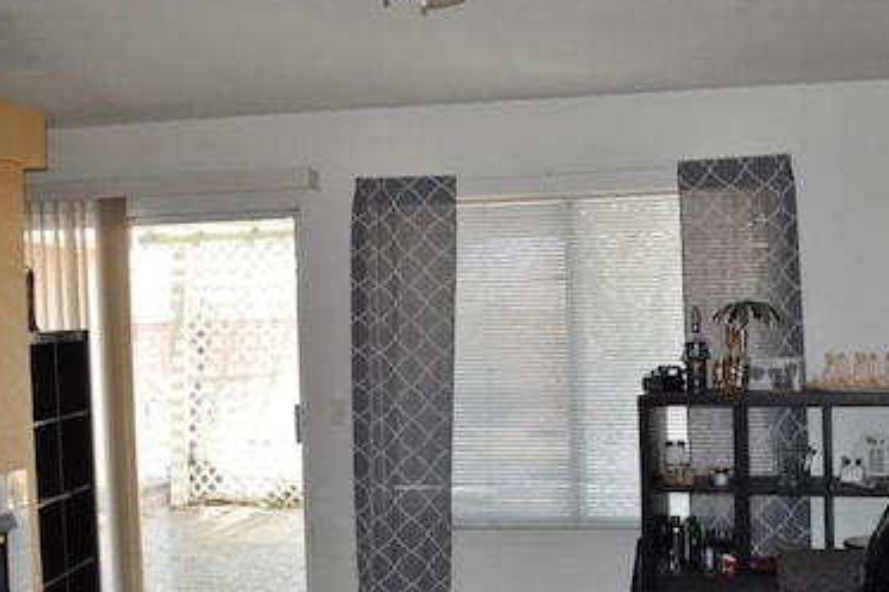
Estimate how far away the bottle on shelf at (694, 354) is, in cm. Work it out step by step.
Edge pixels: (696, 305), (696, 391)
Real size ≈ 36.8 cm
Apparent size = 391 − 305 = 86 px
Focal length ≈ 1110 px
Depth = focal length × real size ÷ apparent size = 1110 × 36.8 ÷ 86 = 475.0 cm
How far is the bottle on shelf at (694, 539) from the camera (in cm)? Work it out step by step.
Edge pixels: (694, 515), (695, 571)
Real size ≈ 23.8 cm
Apparent size = √((695 − 694)² + (571 − 515)²) = 56 px
Depth = focal length × real size ÷ apparent size = 1110 × 23.8 ÷ 56 = 471.8 cm
